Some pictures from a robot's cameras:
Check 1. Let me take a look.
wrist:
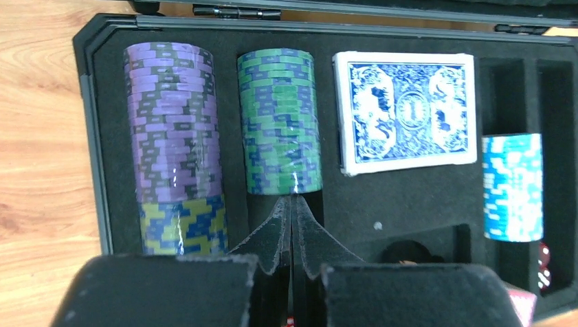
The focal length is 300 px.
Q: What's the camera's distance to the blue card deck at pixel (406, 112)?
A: Approx. 16.7 cm
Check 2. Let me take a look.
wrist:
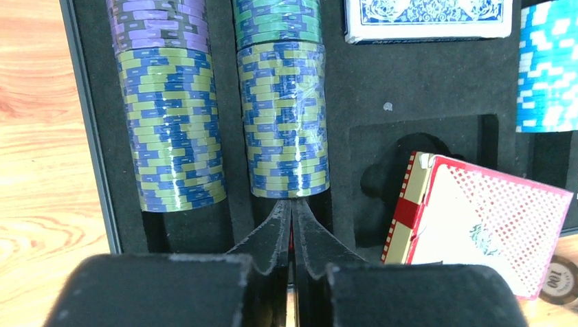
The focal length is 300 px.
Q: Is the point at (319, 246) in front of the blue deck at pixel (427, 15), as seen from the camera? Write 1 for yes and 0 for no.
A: 1
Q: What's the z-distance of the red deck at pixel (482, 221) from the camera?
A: Approx. 15.0 cm
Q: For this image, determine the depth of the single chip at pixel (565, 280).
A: Approx. 22.9 cm
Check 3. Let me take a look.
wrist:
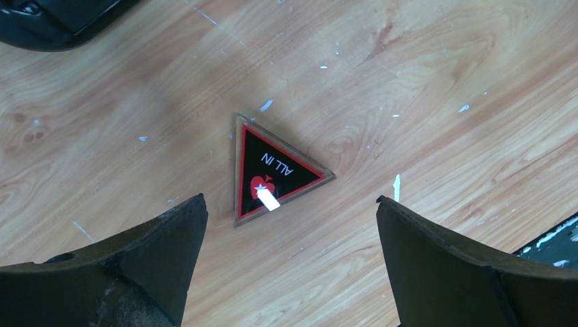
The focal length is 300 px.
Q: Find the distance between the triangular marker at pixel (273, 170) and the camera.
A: Approx. 17.5 cm
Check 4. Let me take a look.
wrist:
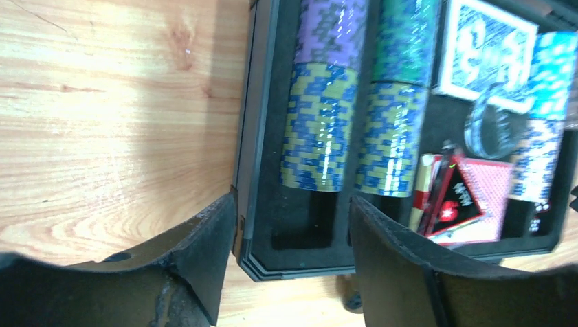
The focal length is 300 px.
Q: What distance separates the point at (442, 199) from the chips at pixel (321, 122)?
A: Approx. 10.5 cm
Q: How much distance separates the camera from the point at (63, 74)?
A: Approx. 16.4 cm
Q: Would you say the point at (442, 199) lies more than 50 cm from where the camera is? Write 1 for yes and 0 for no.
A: 0
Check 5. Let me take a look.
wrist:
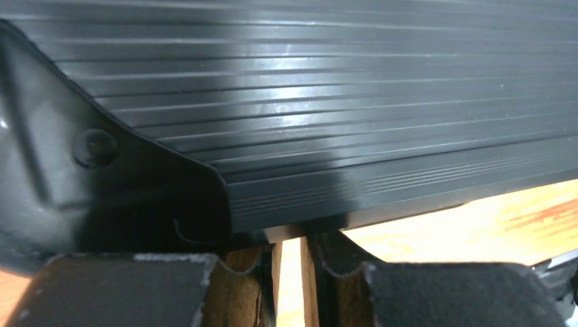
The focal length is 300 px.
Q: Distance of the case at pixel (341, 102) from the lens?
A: Approx. 9.2 cm
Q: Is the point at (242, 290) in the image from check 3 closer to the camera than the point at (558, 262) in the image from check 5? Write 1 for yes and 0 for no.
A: 1
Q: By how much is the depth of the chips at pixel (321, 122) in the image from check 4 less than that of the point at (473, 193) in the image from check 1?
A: 3.3 cm
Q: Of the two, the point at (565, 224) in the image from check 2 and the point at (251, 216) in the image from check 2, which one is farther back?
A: The point at (565, 224) in the image from check 2
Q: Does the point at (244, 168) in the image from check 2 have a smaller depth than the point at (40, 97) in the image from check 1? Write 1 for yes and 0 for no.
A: 1
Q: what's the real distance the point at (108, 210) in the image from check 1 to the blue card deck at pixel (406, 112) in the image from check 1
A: Approx. 16.0 cm
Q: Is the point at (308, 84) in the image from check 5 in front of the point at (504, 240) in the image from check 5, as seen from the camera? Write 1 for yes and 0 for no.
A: 1
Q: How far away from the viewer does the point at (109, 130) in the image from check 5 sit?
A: Approx. 7.4 cm
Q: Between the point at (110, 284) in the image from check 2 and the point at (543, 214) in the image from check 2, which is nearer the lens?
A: The point at (110, 284) in the image from check 2
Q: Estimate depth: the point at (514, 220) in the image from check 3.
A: Approx. 22.4 cm
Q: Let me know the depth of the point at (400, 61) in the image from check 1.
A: Approx. 16.6 cm
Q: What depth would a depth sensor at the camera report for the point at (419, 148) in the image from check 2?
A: Approx. 17.3 cm
